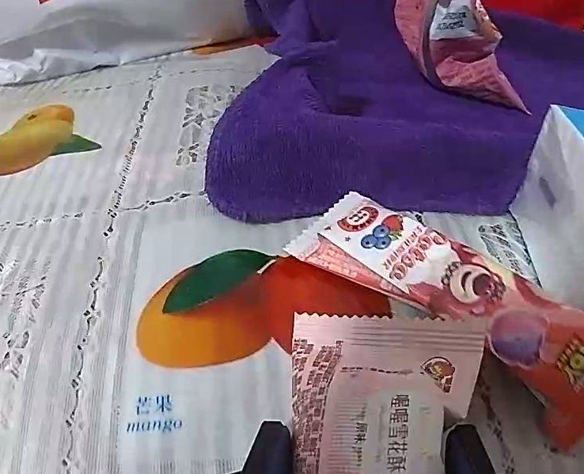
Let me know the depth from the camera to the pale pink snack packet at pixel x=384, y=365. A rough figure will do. 0.11 metres
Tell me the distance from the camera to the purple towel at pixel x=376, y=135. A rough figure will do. 0.17 metres
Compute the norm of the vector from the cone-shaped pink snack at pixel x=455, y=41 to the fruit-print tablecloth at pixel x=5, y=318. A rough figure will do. 0.24 metres
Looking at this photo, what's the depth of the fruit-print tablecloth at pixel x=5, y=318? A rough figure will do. 0.15 metres
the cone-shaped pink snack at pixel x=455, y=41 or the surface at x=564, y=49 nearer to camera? the cone-shaped pink snack at pixel x=455, y=41
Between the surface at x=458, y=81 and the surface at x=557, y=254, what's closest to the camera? the surface at x=557, y=254
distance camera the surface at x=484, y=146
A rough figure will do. 0.17 metres
